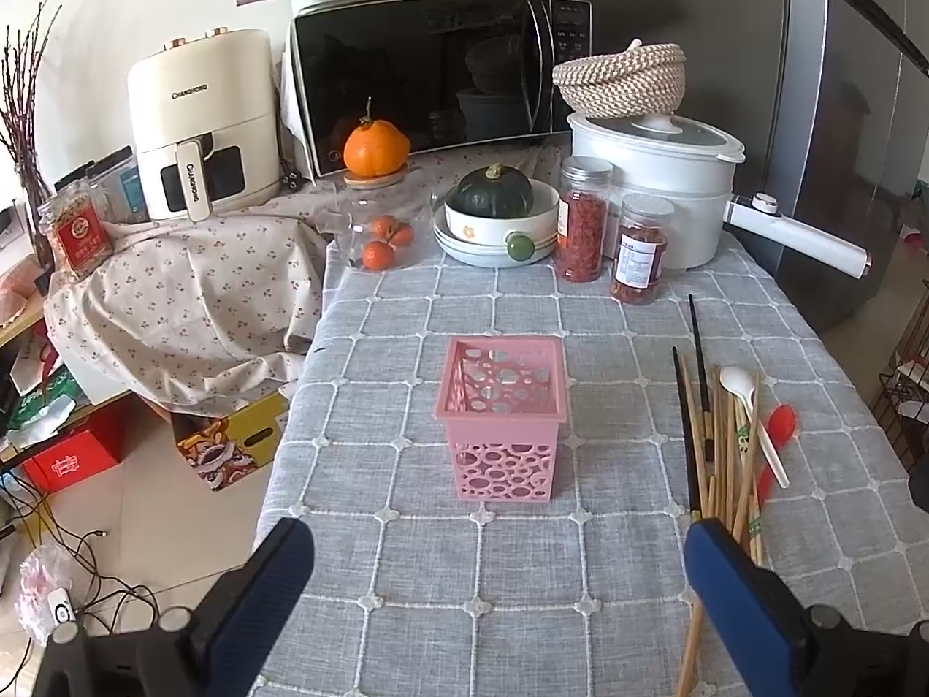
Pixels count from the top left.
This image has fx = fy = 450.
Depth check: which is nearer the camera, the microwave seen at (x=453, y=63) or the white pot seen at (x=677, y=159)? the white pot
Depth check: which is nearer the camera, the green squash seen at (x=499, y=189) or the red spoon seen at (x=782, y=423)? the red spoon
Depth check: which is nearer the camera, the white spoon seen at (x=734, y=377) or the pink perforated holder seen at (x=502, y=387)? the pink perforated holder
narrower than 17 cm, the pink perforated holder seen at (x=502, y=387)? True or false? true
